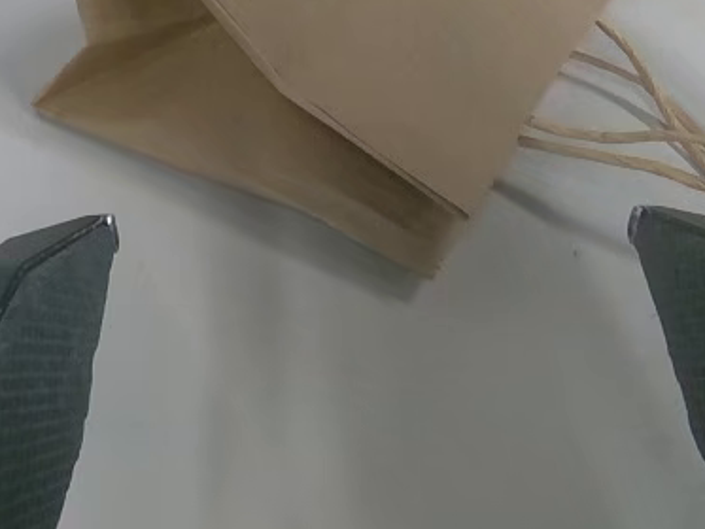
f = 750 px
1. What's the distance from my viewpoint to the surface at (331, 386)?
Approximately 185 mm.
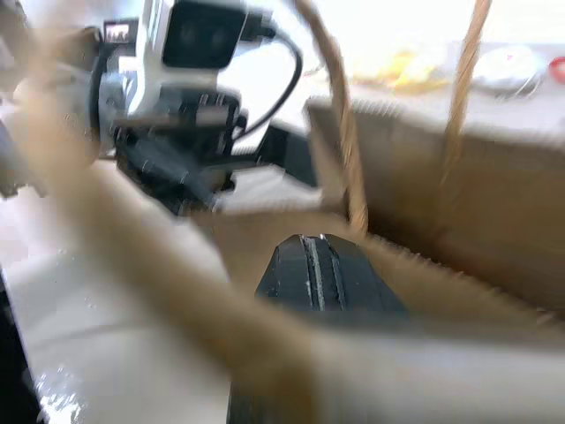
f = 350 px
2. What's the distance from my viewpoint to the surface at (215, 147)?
Approximately 191 mm.
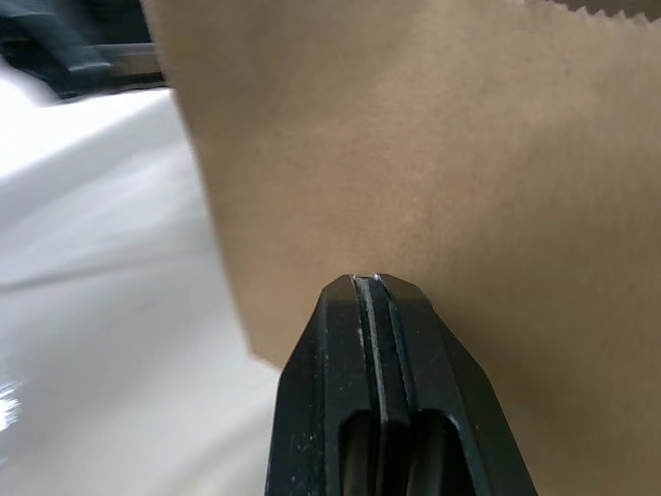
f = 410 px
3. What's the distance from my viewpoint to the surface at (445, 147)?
Approximately 75 mm.
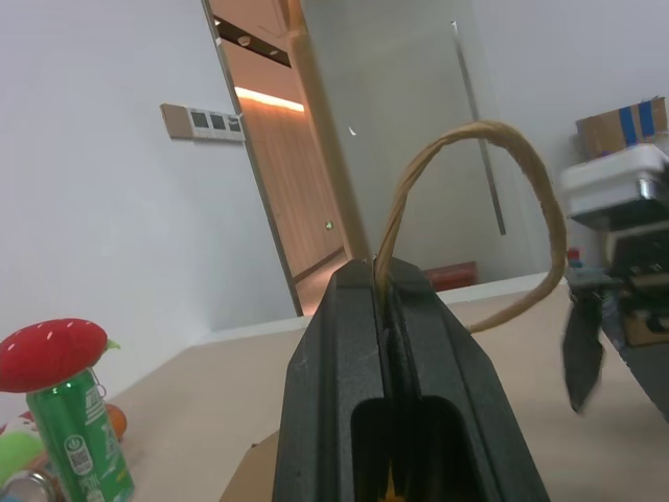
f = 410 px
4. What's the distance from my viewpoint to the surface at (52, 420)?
Approximately 375 mm.
